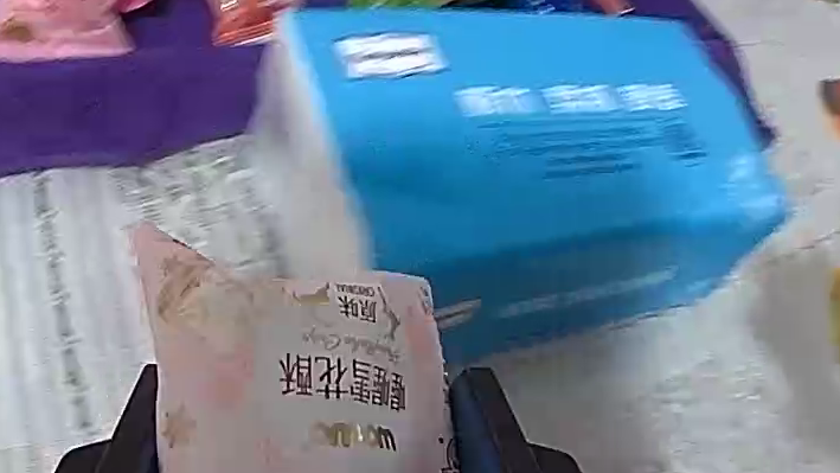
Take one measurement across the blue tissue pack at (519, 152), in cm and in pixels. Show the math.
Physical size ≈ 9.7 cm
Edges: (519, 13), (519, 345)
Size in the image = 345 - 13 = 332 px
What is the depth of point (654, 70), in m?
0.21
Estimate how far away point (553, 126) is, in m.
0.18
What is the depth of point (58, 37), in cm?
22.4
